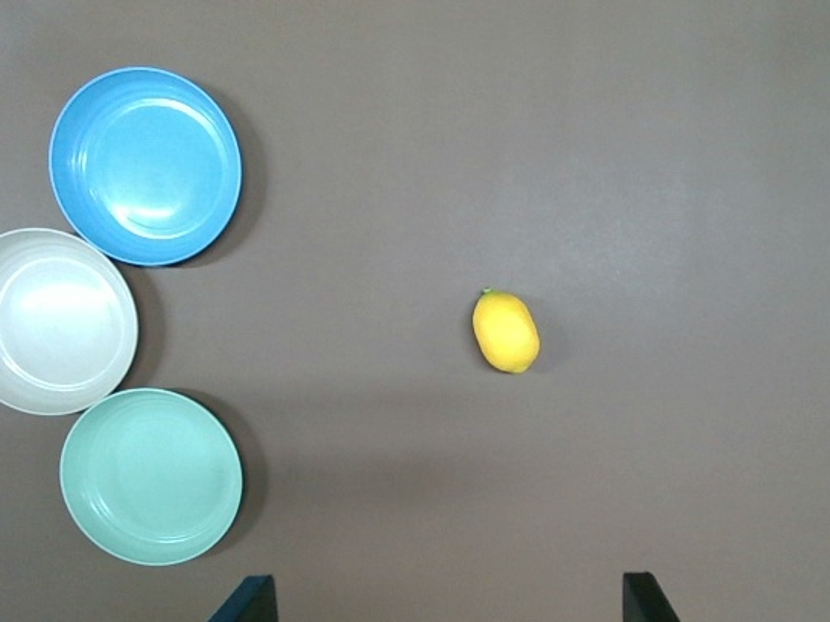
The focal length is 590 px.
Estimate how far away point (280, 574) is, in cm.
67.4
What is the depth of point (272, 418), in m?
0.65
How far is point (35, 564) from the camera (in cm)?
67.4
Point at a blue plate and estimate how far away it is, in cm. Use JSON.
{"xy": [146, 171], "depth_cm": 61.6}
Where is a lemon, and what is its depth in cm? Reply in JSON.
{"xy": [505, 327], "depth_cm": 57.7}
